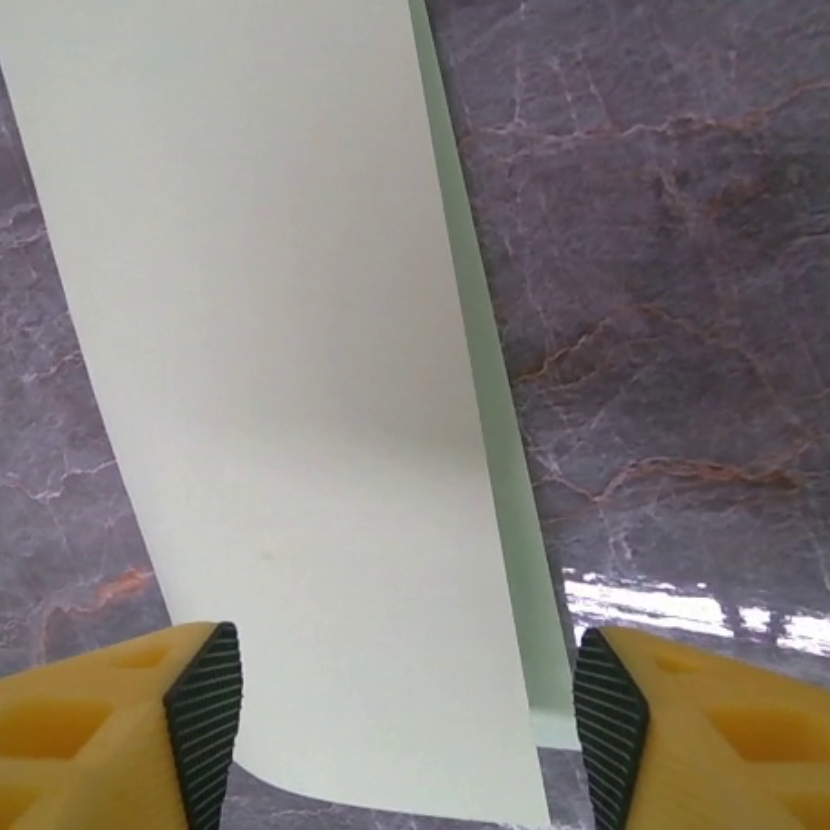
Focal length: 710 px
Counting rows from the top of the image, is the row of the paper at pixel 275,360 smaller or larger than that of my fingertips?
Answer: smaller
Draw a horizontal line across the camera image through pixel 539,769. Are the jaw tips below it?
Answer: no
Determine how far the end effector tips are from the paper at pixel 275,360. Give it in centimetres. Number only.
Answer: 7.1
